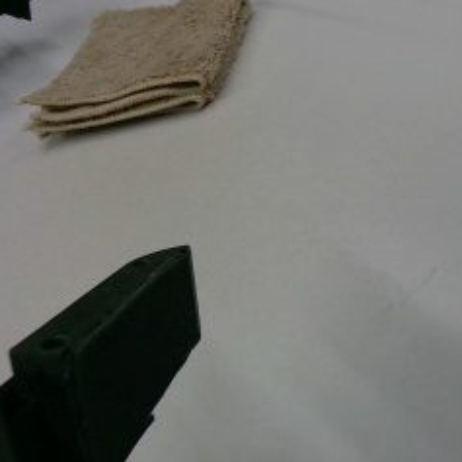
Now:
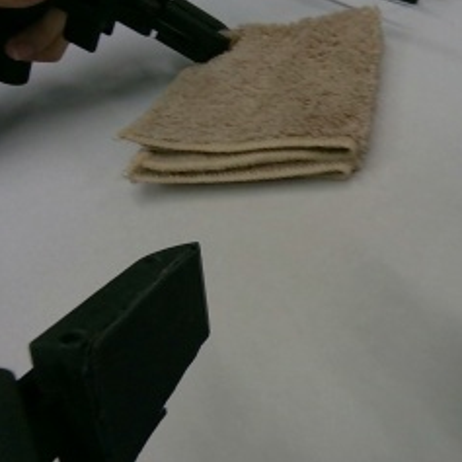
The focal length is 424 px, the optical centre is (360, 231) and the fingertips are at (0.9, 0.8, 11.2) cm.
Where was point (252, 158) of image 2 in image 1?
[126, 101]
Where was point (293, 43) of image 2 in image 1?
[174, 18]
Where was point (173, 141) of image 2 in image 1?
[67, 99]
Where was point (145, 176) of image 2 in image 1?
[44, 127]
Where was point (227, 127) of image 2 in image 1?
[109, 83]
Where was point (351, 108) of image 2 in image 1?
[204, 52]
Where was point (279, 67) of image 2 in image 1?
[159, 35]
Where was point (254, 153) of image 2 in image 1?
[128, 96]
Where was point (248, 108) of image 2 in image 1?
[129, 67]
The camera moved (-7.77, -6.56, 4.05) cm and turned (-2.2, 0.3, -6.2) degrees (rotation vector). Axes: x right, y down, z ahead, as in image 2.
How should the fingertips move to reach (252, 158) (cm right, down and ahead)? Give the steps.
Same point in image 1: (126, 101)
Lens distortion: small
Without the rotation = (126, 101) rotated by (2.2, -0.3, 6.2) degrees = (136, 57)
Disparity in x = 136 - 252 = -116 px
Pixels from centre = 136 - 360 = -224 px
Depth = (focal length * move right - pixels from centre * move ahead) / disparity = (424 * (-7.77) - (-224) * 4.05) / (-116) = (-3294.48 - (-907.2)) / (-116) = -2387.28 / (-116) = 20.6 cm
Right of the camera = (x - centre x) * depth / focal length = (252 - 360) * 20.6 / 424 = -5.2 cm
Down from the camera = (y - centre y) * depth / focal length = (158 - 231) * 20.6 / 424 = -3.5 cm
Offset = (right, down, depth) - fingertips = (-5.2, -3.5, 20.6) - (0.9, 0.8, 11.2) = (-6.1, -4.3, 9.4) cm
Is that point where the fingertips would close? no
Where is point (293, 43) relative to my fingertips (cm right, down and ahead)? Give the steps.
Same point in image 1: (174, 18)
Lens distortion: small
Without the rotation = (174, 18) rotated by (2.2, -0.3, 6.2) degrees = (193, -23)
Disparity in x = 193 - 293 = -100 px
Pixels from centre = 193 - 360 = -167 px
Depth = (focal length * move right - pixels from centre * move ahead) / disparity = (424 * (-7.77) - (-167) * 4.05) / (-100) = (-3294.48 - (-676.35)) / (-100) = -2618.13 / (-100) = 26.2 cm
Right of the camera = (x - centre x) * depth / focal length = (293 - 360) * 26.2 / 424 = -4.1 cm
Down from the camera = (y - centre y) * depth / focal length = (43 - 231) * 26.2 / 424 = -11.6 cm
Offset = (right, down, depth) - fingertips = (-4.1, -11.6, 26.2) - (0.9, 0.8, 11.2) = (-5.0, -12.4, 15.0) cm
Is that point where the fingertips would close? no
